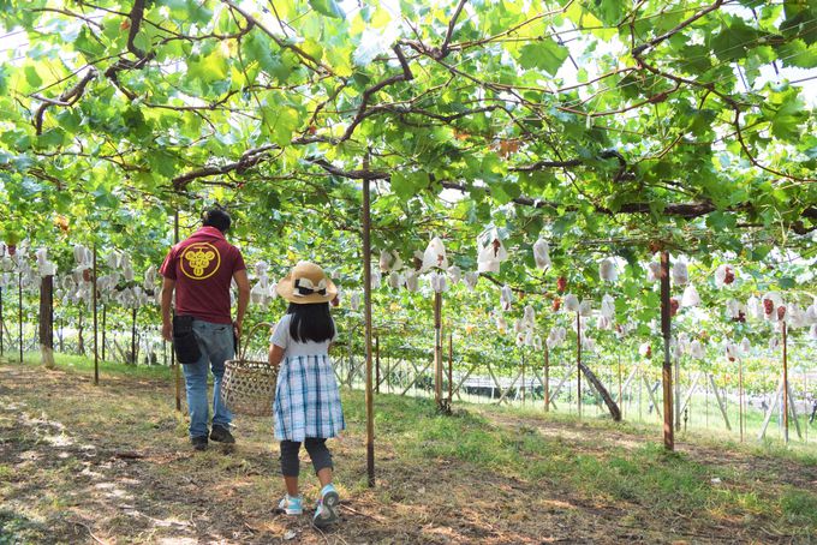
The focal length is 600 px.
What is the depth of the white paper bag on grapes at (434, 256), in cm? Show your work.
Edges: (434, 237), (434, 269)
Physical size ≈ 23.6 cm
Size in the image = 269 − 237 = 32 px
Distance = focal length × physical size / size in the image = 600 × 23.6 / 32 = 442.5 cm
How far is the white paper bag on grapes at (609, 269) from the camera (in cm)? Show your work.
Edges: (608, 257), (608, 282)
Physical size ≈ 23.5 cm
Size in the image = 282 − 257 = 25 px
Distance = focal length × physical size / size in the image = 600 × 23.5 / 25 = 564.0 cm
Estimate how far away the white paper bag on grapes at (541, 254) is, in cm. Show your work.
Edges: (540, 238), (544, 271)
Physical size ≈ 25.6 cm
Size in the image = √((544 − 540)² + (271 − 238)²) = 33 px
Distance = focal length × physical size / size in the image = 600 × 25.6 / 33 = 465.5 cm
